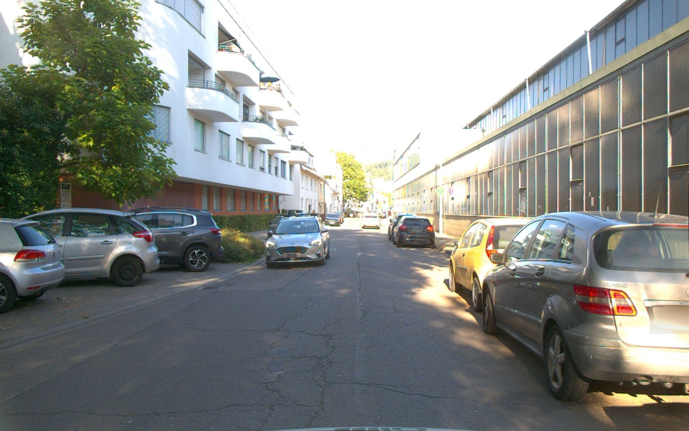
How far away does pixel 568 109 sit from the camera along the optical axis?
52.4 ft

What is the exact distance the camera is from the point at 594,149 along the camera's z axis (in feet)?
46.5

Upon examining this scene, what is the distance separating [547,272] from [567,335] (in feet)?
2.27

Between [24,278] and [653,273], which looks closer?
[653,273]

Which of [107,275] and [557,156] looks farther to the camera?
[557,156]

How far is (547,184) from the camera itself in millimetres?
17819

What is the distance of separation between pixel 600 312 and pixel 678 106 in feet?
25.5

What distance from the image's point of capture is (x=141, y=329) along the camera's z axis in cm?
828

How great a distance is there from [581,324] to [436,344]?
2.55 m

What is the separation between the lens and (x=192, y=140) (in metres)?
28.8

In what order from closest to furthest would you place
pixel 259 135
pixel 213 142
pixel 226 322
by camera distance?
pixel 226 322 < pixel 213 142 < pixel 259 135

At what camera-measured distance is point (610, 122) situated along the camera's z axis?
13390mm

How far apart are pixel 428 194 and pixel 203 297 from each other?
37348 millimetres

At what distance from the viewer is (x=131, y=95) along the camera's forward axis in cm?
1953

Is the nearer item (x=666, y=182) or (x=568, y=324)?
(x=568, y=324)

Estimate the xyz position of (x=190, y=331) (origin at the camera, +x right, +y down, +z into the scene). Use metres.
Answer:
(-2.24, 1.59, 8.12)

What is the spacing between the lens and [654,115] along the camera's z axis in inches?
447

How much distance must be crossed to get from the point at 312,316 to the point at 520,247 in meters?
3.45

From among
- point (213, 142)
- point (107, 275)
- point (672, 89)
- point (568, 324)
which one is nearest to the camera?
point (568, 324)

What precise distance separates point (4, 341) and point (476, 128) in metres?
48.4

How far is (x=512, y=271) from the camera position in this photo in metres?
6.83

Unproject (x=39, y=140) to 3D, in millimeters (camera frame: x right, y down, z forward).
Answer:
(-9621, -2111, 17932)

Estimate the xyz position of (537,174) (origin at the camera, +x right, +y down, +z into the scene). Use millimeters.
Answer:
(6090, -1159, 18815)
